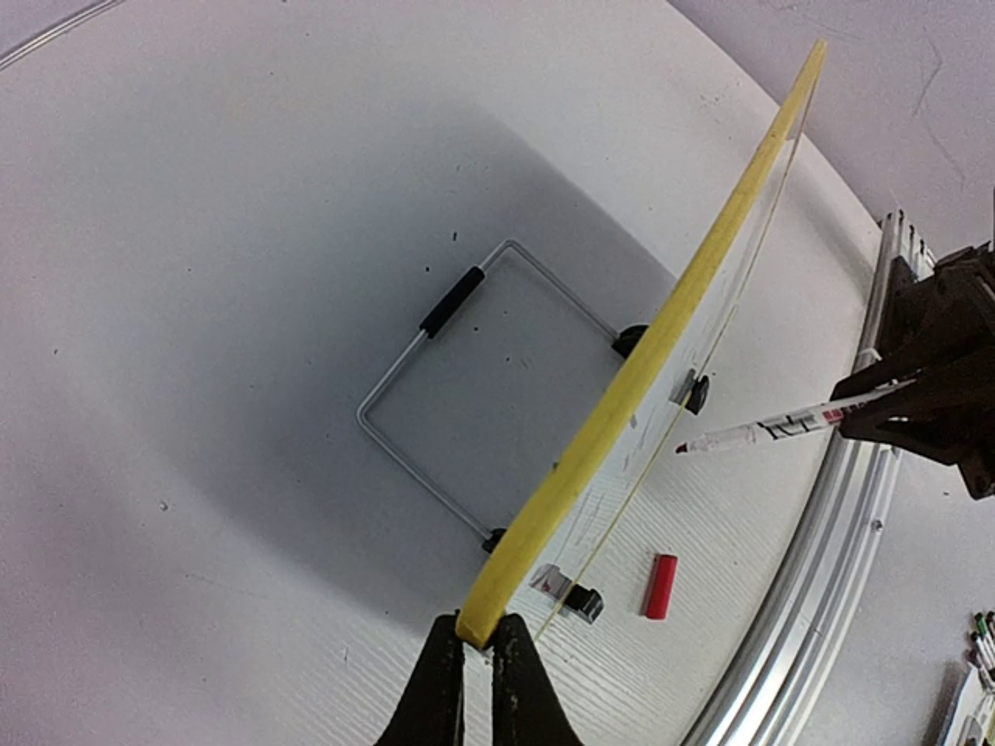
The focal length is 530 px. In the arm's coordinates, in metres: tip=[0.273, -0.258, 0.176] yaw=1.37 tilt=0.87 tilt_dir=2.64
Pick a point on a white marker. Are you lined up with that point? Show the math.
White marker: at (824, 415)
Going straight down, the gripper lands at: (368, 585)
Offset right in the picture ~ 0.155 m
Offset up in the picture ~ 0.062 m
Picture right, in the arm's axes = (cos(yaw), sin(yaw)) = (cos(1.37), sin(1.37)) = (0.199, 0.980)
Picture up, in the arm's axes = (-sin(yaw), cos(yaw)) = (-0.980, 0.199)
Move = offset right * picture right + offset up * picture up = 0.155 * (0.199, 0.980) + 0.062 * (-0.980, 0.199) = (-0.030, 0.164) m
Goal = tip + move = (0.273, -0.258) + (-0.030, 0.164) = (0.243, -0.094) m
Distance to move = sqrt((-0.030)**2 + 0.164**2) = 0.167 m
Lined up (within 0.02 m)? 0.167 >= 0.02, so no
